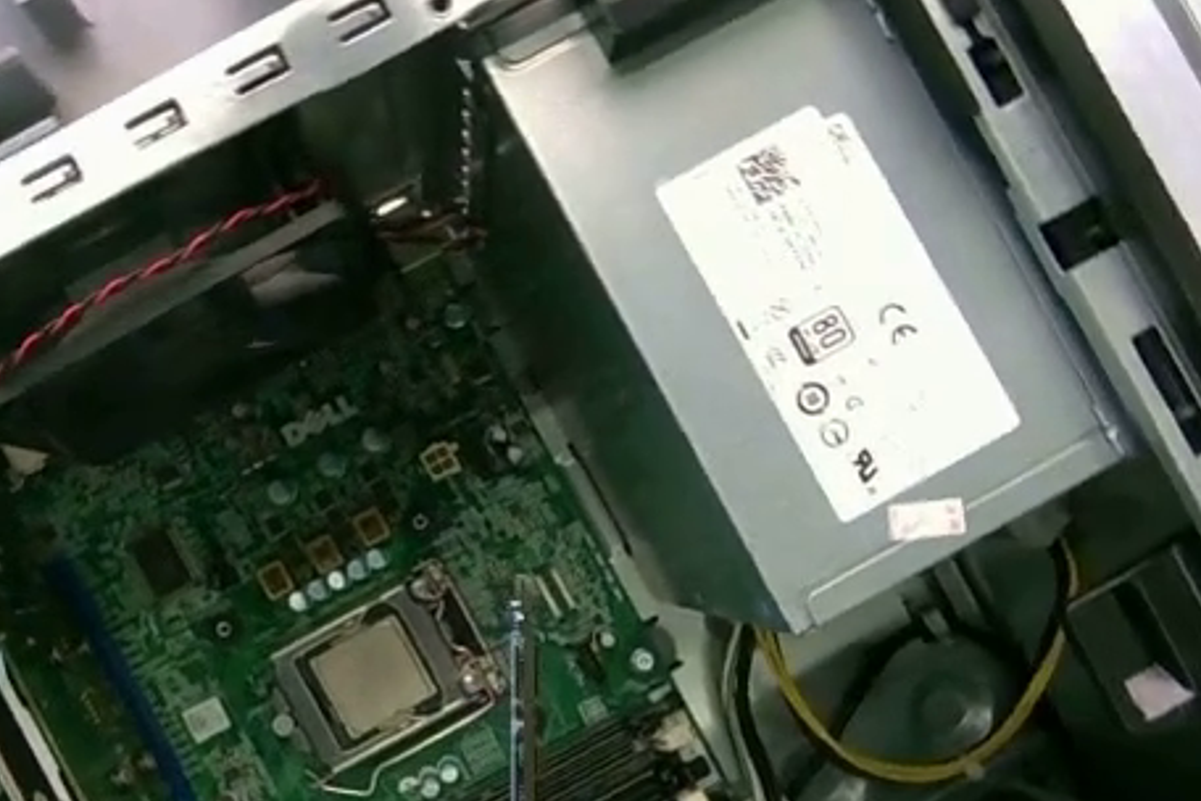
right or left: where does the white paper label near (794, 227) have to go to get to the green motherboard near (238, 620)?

left

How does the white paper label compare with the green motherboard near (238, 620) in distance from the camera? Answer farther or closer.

closer

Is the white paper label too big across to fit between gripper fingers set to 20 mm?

yes

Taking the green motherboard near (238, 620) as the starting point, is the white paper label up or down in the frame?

up

